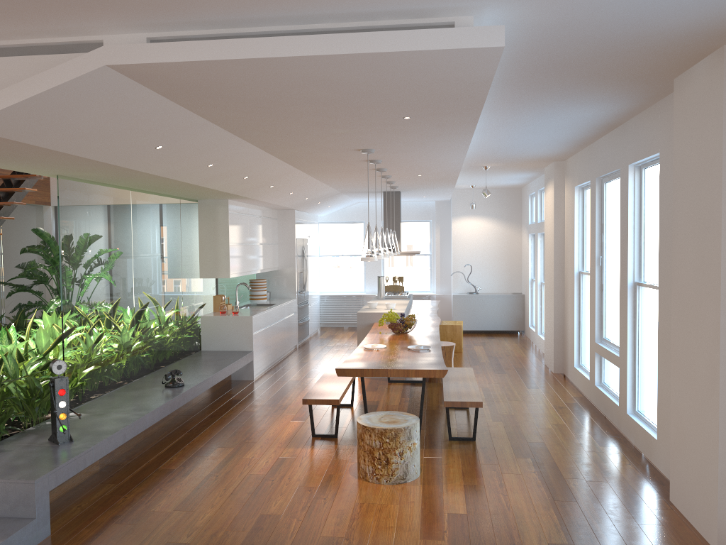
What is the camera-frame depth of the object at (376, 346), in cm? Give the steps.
Edges: (363, 346), (386, 346)
Real size parallel to the image plane ≈ 21.9 cm
Size in the image = 386 - 363 = 23 px
Focal length ≈ 630 px
Distance from the camera = focal length × real size / size in the image = 630 × 21.9 / 23 = 599.9 cm
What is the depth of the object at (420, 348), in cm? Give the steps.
Edges: (407, 348), (430, 349)
Real size parallel to the image plane ≈ 21.8 cm
Size in the image = √((430 - 407)² + (349 - 348)²) = 23 px
Distance from the camera = focal length × real size / size in the image = 630 × 21.8 / 23 = 597.1 cm
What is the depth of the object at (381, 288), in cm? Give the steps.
Edges: (381, 275), (380, 299)
Real size parallel to the image plane ≈ 36.5 cm
Size in the image = √((381 - 380)² + (299 - 275)²) = 24 px
Distance from the camera = focal length × real size / size in the image = 630 × 36.5 / 24 = 958.1 cm
